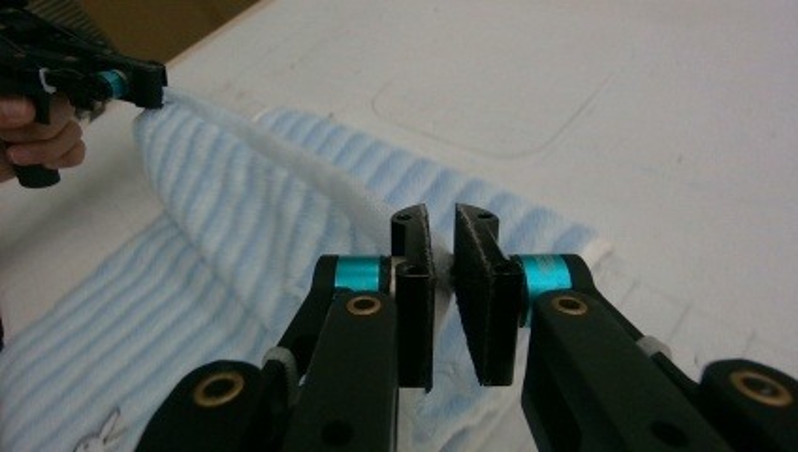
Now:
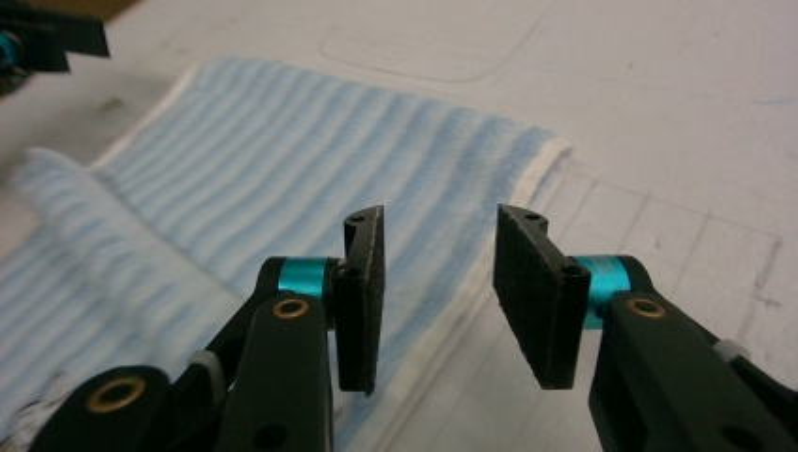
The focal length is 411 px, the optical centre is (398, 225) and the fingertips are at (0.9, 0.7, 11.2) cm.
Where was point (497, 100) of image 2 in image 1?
[542, 181]
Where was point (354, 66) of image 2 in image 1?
[404, 129]
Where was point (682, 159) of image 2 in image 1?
[728, 269]
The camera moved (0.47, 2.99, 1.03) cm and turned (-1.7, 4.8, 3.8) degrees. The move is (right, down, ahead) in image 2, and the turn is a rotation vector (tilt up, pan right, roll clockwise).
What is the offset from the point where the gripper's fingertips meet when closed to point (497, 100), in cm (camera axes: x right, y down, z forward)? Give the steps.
Same point in image 1: (542, 181)
Lens distortion: small
Without the rotation = (542, 181) rotated by (1.7, -4.8, -3.8) degrees = (501, 162)
Parallax in y = 162 - 100 = 62 px
Pixels from centre = 162 - 225 = -63 px
Depth = (focal length * move down - pixels from centre * move ahead) / parallax = (411 * 2.99 - (-63) * 1.03) / 62 = (1228.89 - (-64.89)) / 62 = 1293.78 / 62 = 20.9 cm
Right of the camera = (x - centre x) * depth / focal length = (497 - 398) * 20.9 / 411 = 5.0 cm
Down from the camera = (y - centre y) * depth / focal length = (100 - 225) * 20.9 / 411 = -6.4 cm
From the fingertips = (right, down, depth) - fingertips = (5.0, -6.4, 20.9) - (0.9, 0.7, 11.2) = (4.1, -7.1, 9.7) cm
Between the fingers? no
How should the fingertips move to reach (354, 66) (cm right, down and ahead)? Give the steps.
Same point in image 1: (404, 129)
Lens distortion: small
Without the rotation = (404, 129) rotated by (1.7, -4.8, -3.8) degrees = (363, 117)
Parallax in y = 117 - 66 = 51 px
Pixels from centre = 117 - 225 = -108 px
Depth = (focal length * move down - pixels from centre * move ahead) / parallax = (411 * 2.99 - (-108) * 1.03) / 51 = (1228.89 - (-111.24)) / 51 = 1340.13 / 51 = 26.3 cm
Right of the camera = (x - centre x) * depth / focal length = (354 - 398) * 26.3 / 411 = -2.8 cm
Down from the camera = (y - centre y) * depth / focal length = (66 - 225) * 26.3 / 411 = -10.2 cm
From the fingertips = (right, down, depth) - fingertips = (-2.8, -10.2, 26.3) - (0.9, 0.7, 11.2) = (-3.7, -10.9, 15.1) cm
Between the fingers? no
